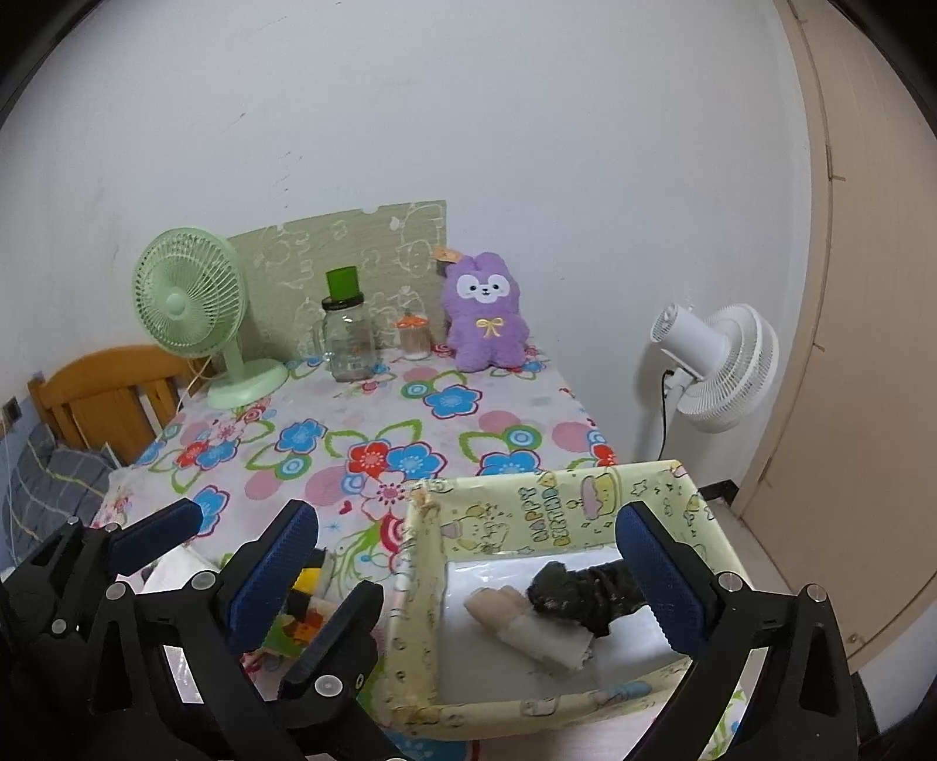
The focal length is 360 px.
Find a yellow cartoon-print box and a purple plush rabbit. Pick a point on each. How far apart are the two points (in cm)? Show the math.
Yellow cartoon-print box: at (496, 518), depth ≈ 24.4 cm
Purple plush rabbit: at (489, 331), depth ≈ 57.3 cm
Gap across the image ≈ 19.5 cm
Depth gap = 57.3 − 24.4 = 32.9 cm
Total distance = √(gap across the image² + depth gap²) = √(19.5² + 32.9²) = 38.2 cm
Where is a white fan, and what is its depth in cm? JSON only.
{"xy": [727, 355], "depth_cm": 57.0}
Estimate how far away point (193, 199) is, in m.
0.493
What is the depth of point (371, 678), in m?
0.193
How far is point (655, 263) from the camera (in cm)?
67.9
